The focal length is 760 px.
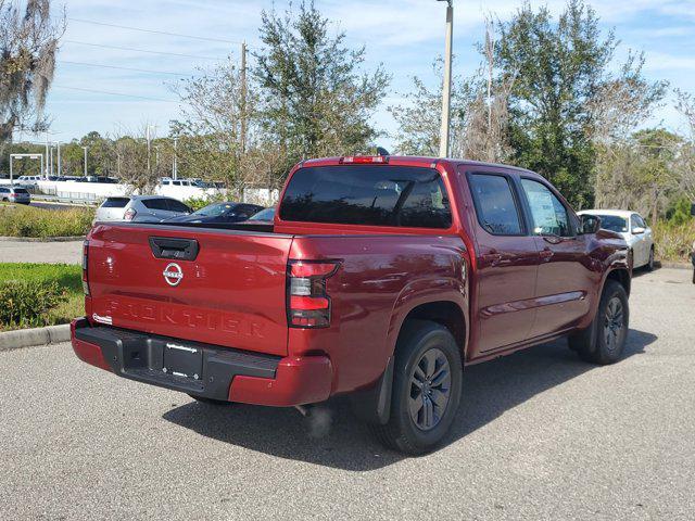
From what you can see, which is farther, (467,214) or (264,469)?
(467,214)

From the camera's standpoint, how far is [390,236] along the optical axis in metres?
4.67

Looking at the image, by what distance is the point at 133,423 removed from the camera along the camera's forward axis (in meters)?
5.42

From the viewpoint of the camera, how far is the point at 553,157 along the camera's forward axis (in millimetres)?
24938

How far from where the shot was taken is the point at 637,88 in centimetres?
2570

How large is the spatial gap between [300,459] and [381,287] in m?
1.28

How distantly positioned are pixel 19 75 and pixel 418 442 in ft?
44.3

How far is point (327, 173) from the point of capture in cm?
604

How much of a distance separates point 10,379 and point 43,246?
1522 cm

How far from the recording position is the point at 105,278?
488 centimetres

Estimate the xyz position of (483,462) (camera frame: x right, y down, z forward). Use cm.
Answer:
(87, 129, 481)

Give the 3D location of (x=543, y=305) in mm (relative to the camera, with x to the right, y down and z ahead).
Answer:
(1665, 383, 6430)

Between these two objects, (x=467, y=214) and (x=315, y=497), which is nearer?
(x=315, y=497)

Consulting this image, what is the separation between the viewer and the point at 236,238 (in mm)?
4234

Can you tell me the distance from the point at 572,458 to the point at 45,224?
21891 mm

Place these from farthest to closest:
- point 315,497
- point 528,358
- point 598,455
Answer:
point 528,358
point 598,455
point 315,497

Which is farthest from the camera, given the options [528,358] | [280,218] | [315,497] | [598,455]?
[528,358]

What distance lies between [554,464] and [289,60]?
22408 millimetres

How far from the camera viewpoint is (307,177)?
617 centimetres

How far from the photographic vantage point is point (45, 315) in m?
8.36

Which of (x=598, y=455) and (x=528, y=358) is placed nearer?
(x=598, y=455)

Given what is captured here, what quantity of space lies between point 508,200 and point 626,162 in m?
26.1

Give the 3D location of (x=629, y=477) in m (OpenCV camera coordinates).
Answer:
(1.71, 1.32, 4.60)
